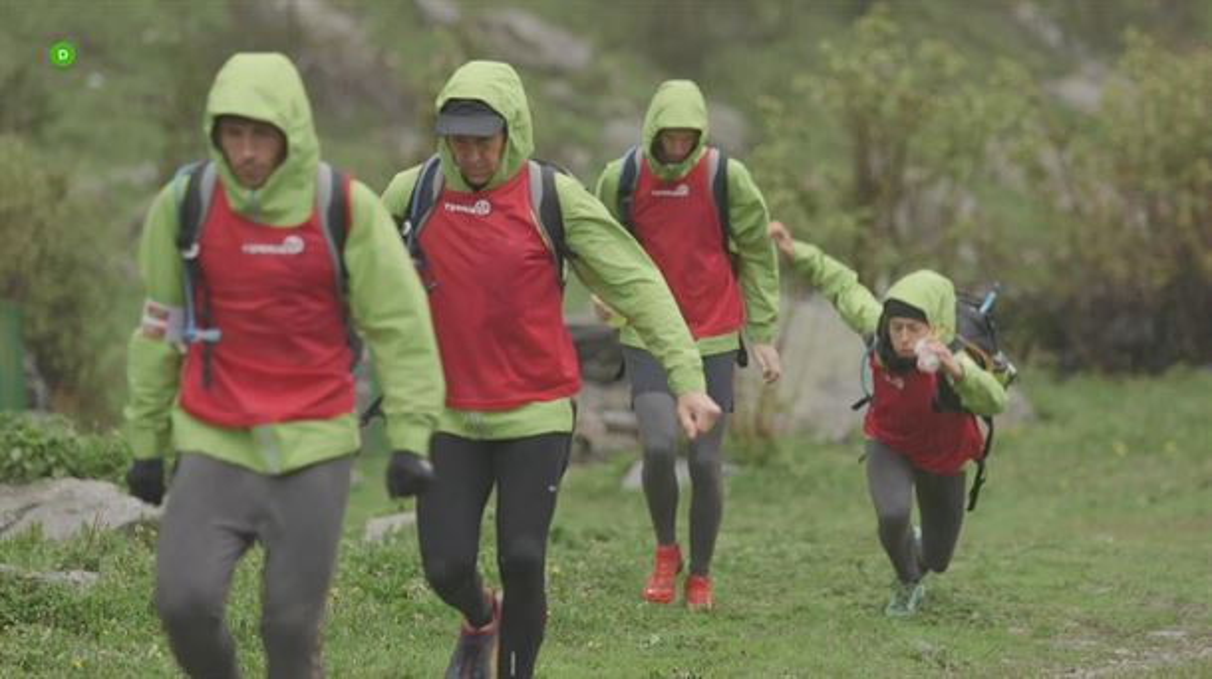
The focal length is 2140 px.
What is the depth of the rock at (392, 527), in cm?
1357.0
